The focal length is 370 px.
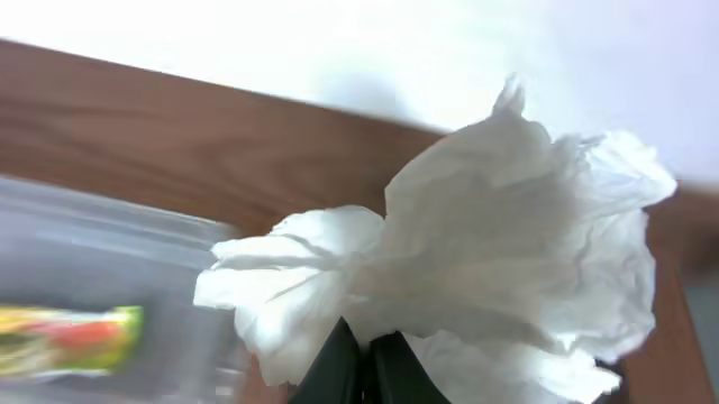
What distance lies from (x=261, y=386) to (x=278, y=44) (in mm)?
333

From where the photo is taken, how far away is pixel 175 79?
1.443ft

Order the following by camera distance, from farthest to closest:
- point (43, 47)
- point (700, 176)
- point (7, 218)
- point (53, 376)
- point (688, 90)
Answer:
point (700, 176)
point (43, 47)
point (688, 90)
point (7, 218)
point (53, 376)

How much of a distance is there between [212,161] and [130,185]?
0.271ft

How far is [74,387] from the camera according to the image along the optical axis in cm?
28.1

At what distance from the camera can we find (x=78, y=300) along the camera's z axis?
1.018ft

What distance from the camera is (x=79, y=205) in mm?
350

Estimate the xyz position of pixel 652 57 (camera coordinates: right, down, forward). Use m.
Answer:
(0.275, -0.138, 0.342)

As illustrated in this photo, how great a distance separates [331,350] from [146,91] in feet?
1.517

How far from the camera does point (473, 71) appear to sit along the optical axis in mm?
384

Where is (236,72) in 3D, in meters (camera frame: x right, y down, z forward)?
(-0.149, -0.155, 0.432)

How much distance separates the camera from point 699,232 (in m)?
0.433

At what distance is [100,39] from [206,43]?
131mm

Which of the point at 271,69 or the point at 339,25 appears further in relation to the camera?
the point at 271,69

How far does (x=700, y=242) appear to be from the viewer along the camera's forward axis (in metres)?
0.426

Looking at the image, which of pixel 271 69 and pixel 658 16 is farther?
pixel 271 69

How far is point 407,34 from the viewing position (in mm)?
357
